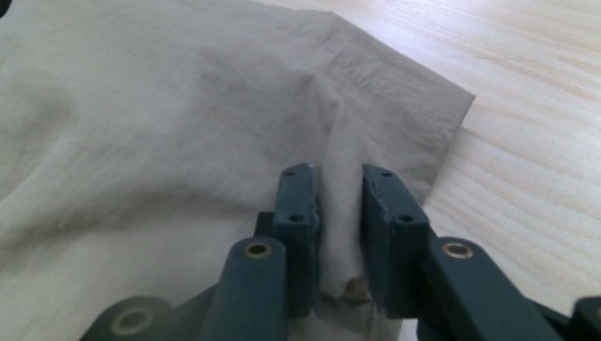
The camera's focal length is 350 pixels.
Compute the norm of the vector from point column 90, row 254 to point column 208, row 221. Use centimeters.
approx. 3.7 cm
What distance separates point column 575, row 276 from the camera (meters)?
approx. 0.113 m
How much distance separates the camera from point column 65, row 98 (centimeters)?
approx. 13.9 cm
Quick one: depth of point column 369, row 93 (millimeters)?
approx. 163 mm
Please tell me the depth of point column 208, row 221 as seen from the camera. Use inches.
approx. 4.7 in
